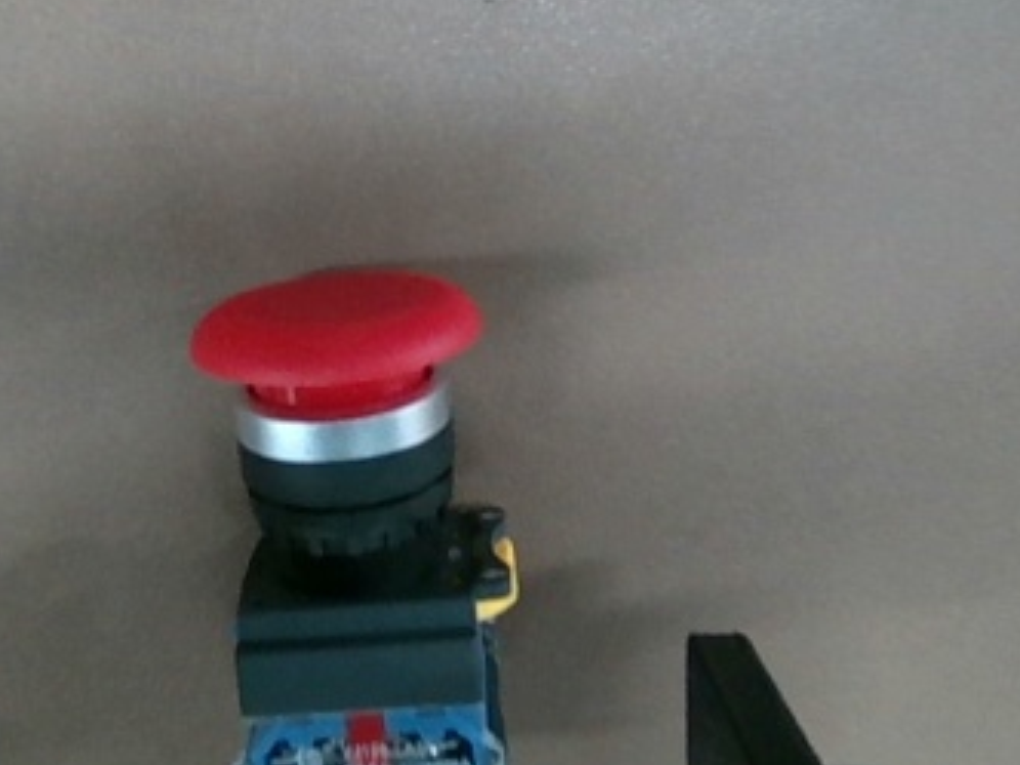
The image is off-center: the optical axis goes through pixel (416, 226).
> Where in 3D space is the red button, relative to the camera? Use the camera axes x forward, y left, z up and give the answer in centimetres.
(15.5, 1.1, -1.6)
